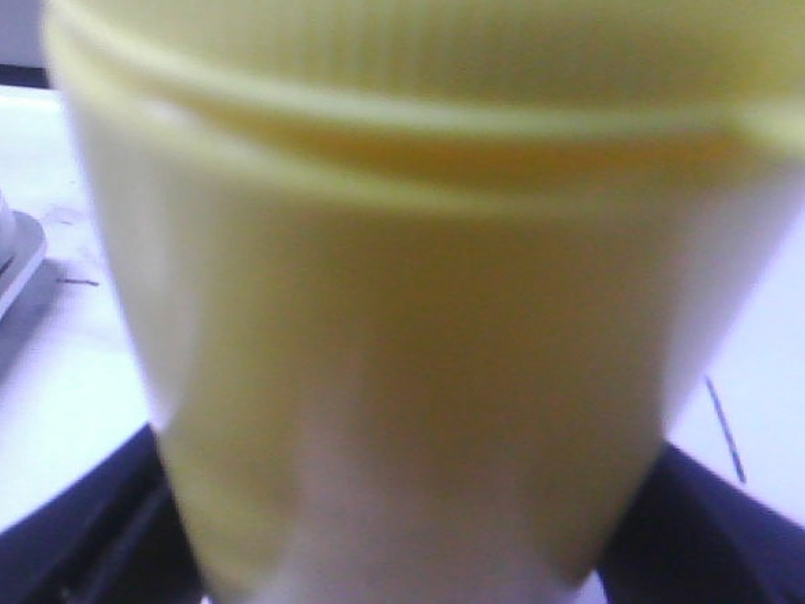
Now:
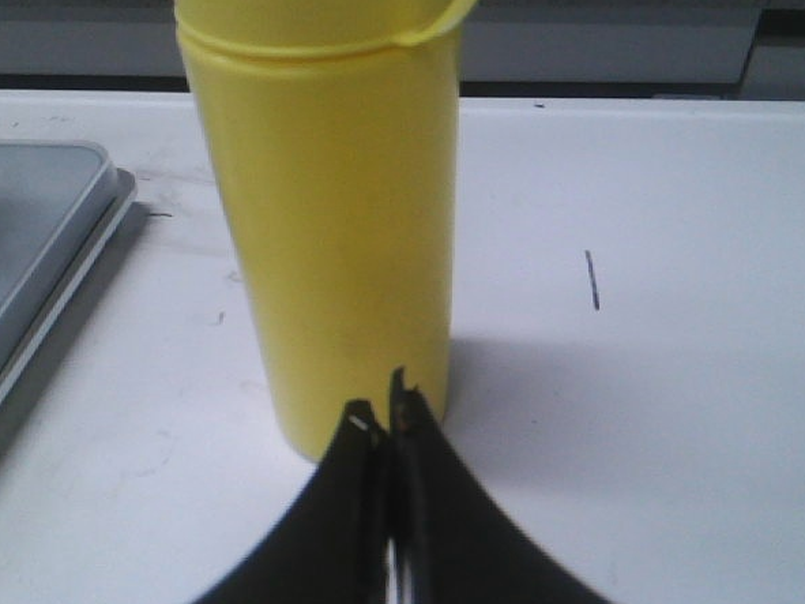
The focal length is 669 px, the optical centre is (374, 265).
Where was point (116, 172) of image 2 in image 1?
[14, 219]
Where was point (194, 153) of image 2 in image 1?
hidden
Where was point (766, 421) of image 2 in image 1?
out of view
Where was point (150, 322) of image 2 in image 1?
[48, 479]
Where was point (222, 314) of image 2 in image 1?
hidden
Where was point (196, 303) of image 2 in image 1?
hidden
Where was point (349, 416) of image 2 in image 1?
on the gripper
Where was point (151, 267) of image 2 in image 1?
[60, 373]
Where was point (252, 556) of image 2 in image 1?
on the gripper
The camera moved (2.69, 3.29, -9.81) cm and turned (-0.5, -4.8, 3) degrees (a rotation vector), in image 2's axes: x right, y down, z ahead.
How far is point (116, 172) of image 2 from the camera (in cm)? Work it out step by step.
Match in image 1: (14, 219)
Lens distortion: small
With the camera's turn undone = (14, 219) rotated by (0.5, 4.8, -3) degrees = (81, 232)
Parallax in y = 232 - 172 = 60 px
Pixels from centre = 232 - 265 = -33 px
Depth = (focal length · move down - pixels from centre · move ahead) / parallax = (669 · 3.29 - (-33) · (-9.81)) / 60 = (2201.01 - 323.73) / 60 = 1877.28 / 60 = 31.3 cm
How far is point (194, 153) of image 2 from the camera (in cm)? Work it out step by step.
Match in image 1: hidden, so can't triangulate
Depth ≈ 37.7 cm
